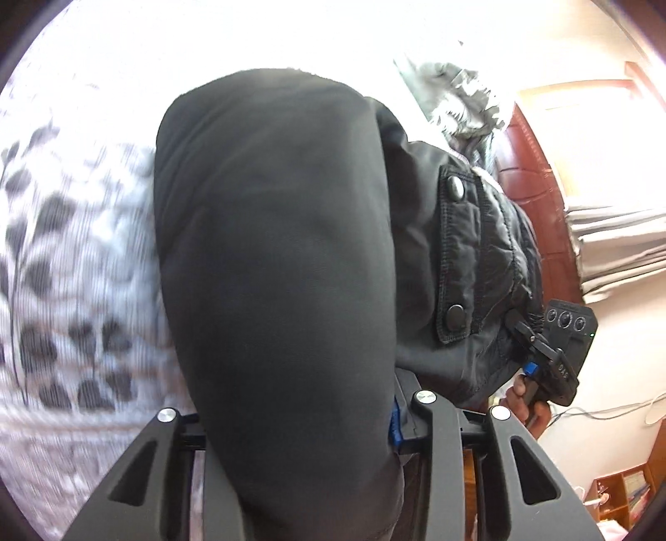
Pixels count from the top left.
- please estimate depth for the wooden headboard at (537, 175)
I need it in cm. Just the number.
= 101.5
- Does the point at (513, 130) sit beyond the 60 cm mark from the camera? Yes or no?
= Yes
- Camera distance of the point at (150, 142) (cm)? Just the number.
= 11.0
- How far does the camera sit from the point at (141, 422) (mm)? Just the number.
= 90
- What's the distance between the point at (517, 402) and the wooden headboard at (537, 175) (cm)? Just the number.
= 144.3
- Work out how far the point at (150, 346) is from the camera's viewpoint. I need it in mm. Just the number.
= 103
